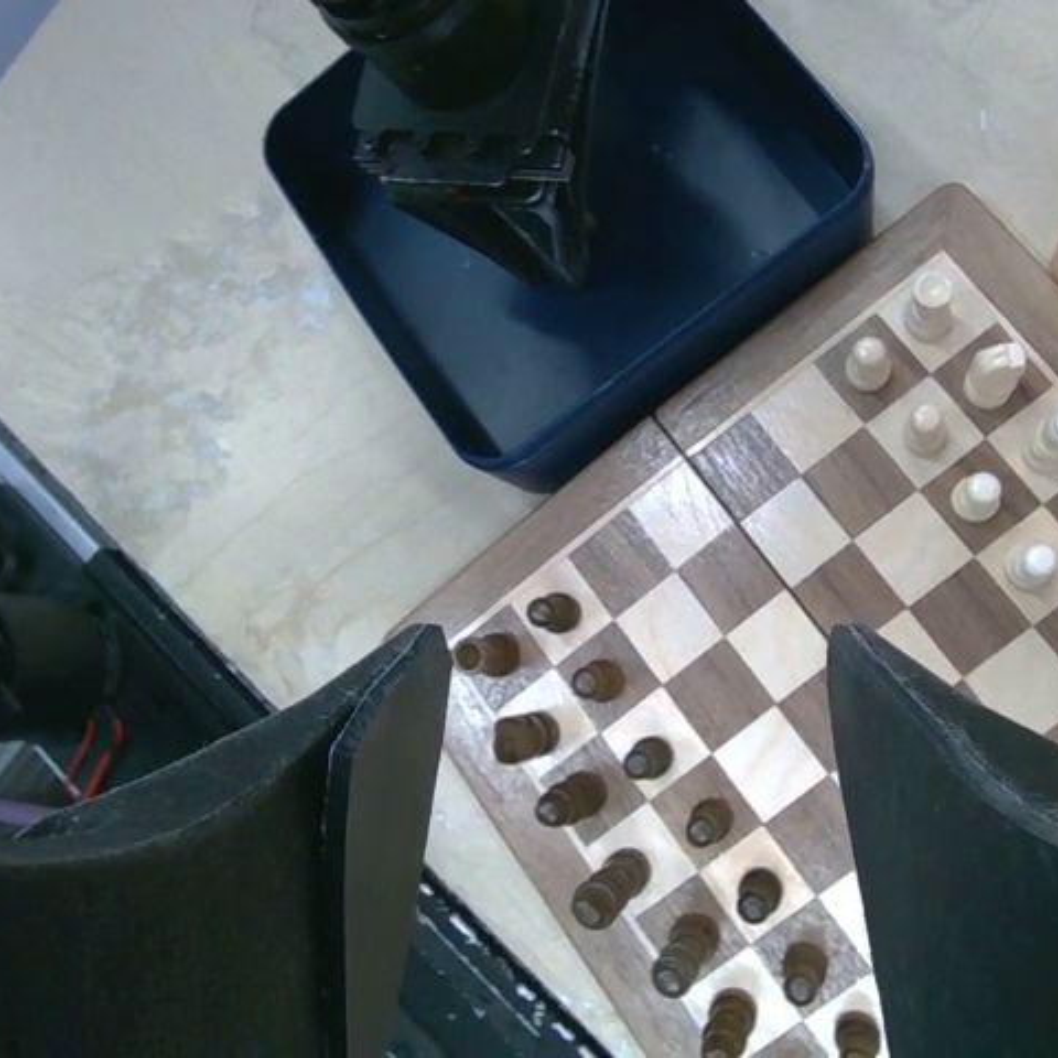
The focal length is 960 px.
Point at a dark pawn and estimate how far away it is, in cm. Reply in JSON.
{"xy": [688, 948], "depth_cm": 33.4}
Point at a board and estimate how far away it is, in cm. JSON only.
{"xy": [761, 527], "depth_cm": 35.3}
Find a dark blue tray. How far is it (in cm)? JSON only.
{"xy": [728, 148], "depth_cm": 39.6}
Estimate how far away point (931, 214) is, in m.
0.353
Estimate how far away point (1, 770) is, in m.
0.422
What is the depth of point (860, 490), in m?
0.347
